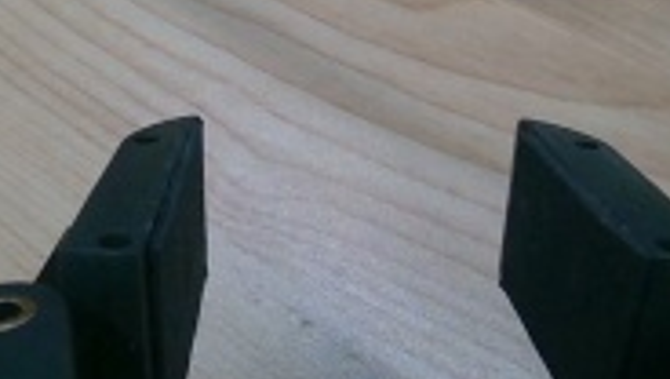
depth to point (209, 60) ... 17cm
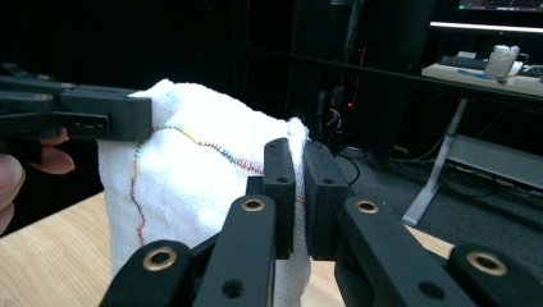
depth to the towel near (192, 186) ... 14cm
